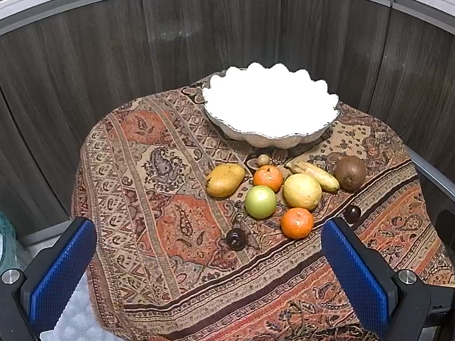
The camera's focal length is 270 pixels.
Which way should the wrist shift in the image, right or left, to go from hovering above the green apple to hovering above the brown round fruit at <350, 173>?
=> Right.
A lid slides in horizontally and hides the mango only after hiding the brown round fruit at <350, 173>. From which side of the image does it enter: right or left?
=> Right.
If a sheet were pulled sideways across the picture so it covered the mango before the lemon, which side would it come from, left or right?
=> Left.
